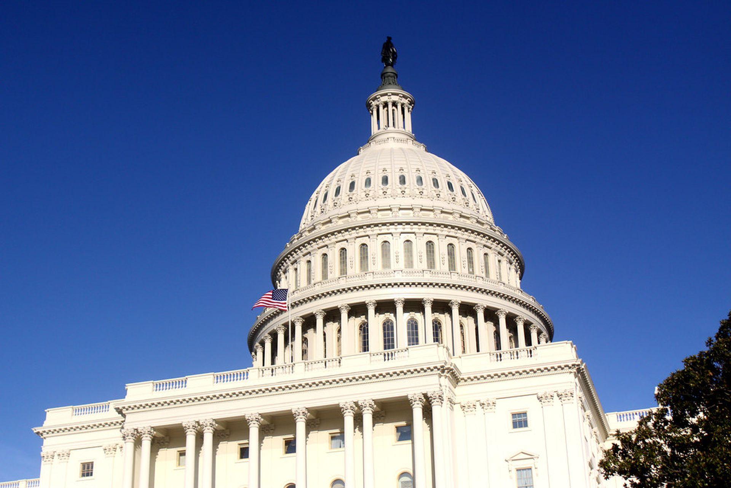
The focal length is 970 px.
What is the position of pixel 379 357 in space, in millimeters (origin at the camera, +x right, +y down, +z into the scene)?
(854, 7192, 61188)

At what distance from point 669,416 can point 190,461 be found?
30.9 m

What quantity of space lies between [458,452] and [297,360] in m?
22.5

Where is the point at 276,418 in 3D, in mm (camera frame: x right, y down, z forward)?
(-5694, 11144, 62031)

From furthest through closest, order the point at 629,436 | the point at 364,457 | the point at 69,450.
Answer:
the point at 69,450
the point at 364,457
the point at 629,436

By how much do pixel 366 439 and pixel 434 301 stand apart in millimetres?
24157

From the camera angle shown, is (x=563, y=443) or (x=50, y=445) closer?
(x=563, y=443)

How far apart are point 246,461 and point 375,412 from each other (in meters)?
9.17

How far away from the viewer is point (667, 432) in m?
44.9

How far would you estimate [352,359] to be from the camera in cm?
6094

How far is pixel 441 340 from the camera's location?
79.1 m

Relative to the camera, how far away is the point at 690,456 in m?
42.8

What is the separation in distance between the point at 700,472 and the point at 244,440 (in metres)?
31.0

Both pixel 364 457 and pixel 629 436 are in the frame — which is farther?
pixel 364 457

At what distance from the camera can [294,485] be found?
60.7m

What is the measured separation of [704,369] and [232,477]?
103 feet

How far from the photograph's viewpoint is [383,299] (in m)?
79.7

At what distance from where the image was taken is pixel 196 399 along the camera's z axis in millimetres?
61938

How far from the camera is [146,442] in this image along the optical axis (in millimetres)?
61938

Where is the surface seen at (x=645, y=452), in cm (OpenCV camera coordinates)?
(1281, 953, 4425)

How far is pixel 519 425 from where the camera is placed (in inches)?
2320

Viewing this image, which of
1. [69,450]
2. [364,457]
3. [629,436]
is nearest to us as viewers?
[629,436]
